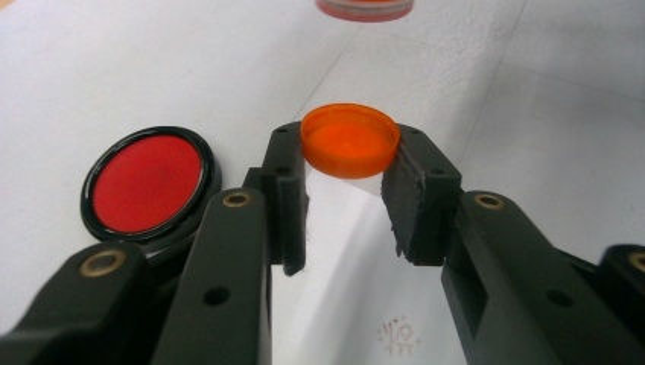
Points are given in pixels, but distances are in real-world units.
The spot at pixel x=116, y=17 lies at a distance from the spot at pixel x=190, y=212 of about 21.0 centimeters.
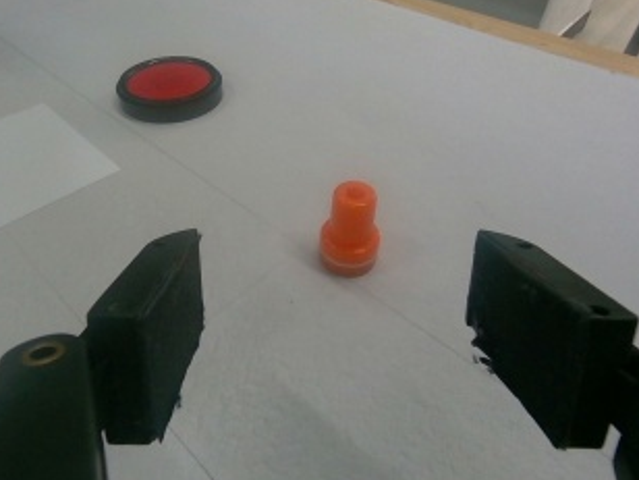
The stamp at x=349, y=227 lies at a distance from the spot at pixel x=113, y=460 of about 11.9 centimeters.
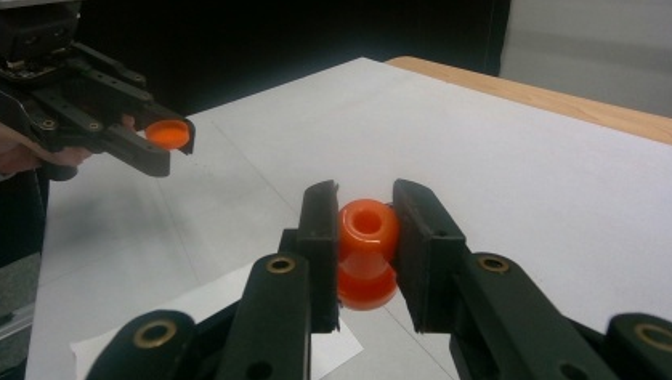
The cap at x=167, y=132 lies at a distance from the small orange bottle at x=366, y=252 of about 19.3 centimeters.
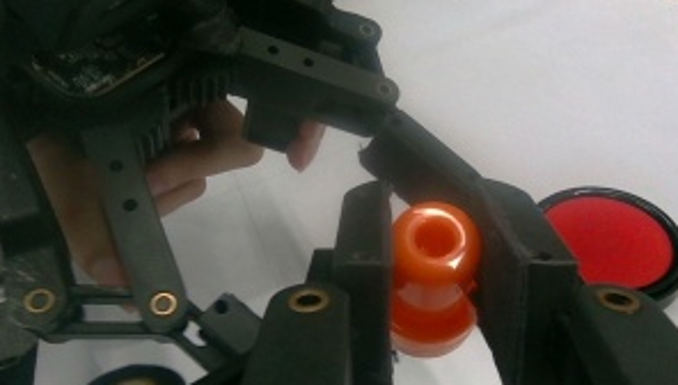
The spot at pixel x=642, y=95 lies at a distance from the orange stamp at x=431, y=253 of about 28.5 centimeters.
